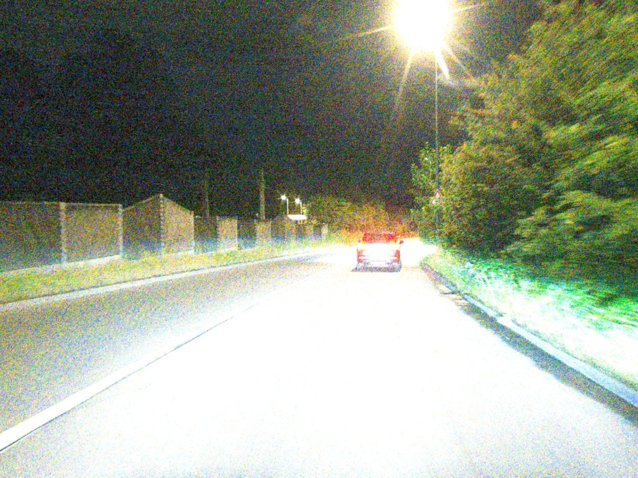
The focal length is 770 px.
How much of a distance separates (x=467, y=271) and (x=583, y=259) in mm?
11766

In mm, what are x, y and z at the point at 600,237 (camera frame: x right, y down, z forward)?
(3160, -17, 8560)

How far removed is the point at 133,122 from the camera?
7751cm

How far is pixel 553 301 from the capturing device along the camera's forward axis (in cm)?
1009

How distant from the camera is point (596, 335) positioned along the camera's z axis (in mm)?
8645

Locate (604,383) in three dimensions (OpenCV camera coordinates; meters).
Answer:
(2.94, 1.42, 7.86)

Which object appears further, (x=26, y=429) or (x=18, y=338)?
(x=18, y=338)

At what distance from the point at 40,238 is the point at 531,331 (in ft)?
41.3

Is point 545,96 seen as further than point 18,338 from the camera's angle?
Yes

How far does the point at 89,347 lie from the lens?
33.9ft

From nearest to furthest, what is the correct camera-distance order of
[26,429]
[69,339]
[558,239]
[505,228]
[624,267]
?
1. [26,429]
2. [624,267]
3. [558,239]
4. [69,339]
5. [505,228]

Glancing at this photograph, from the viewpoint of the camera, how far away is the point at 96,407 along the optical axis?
22.2 ft

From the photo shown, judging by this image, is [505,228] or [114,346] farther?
[505,228]

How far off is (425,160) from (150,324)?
35555 mm

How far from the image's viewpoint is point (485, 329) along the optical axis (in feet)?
40.6

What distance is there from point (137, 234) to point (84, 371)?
1755 centimetres

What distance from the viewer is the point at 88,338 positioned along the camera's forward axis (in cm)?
1122

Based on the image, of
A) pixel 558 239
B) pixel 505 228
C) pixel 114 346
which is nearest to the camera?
pixel 558 239

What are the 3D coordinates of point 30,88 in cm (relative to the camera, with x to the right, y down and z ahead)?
(-2942, -1470, 8029)

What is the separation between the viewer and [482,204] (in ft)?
54.1

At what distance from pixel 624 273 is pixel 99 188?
201 feet

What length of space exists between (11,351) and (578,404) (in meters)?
6.92

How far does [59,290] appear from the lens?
18.1 m
